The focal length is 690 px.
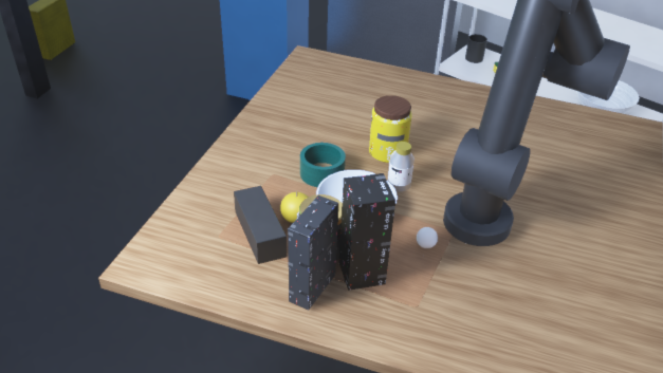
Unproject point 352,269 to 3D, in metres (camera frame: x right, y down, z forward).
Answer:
(0.036, 0.143, 1.163)

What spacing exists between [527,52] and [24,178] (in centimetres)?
218.6

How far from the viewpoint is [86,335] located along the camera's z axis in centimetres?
211.2

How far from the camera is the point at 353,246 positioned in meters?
1.128

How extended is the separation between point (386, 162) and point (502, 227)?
12.37 inches

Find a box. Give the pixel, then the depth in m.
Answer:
(312, 252), 1.080 m

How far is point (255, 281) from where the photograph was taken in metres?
1.206

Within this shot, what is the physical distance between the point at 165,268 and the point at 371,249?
374 millimetres

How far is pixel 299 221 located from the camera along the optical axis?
1076 mm

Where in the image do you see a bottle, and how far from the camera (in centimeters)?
(401,167), 137.5 centimeters

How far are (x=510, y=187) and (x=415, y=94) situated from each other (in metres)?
0.571

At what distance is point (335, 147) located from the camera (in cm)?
144.6

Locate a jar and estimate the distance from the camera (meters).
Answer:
(389, 126), 1.424 meters

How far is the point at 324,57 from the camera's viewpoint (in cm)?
184.3

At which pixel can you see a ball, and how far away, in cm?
(426, 238), 125.8 cm

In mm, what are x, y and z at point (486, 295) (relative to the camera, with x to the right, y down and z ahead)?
(275, 193, 1196)

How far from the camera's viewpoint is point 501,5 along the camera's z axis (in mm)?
2173

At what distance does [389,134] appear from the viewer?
4.713 ft

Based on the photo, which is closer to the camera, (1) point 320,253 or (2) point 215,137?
(1) point 320,253
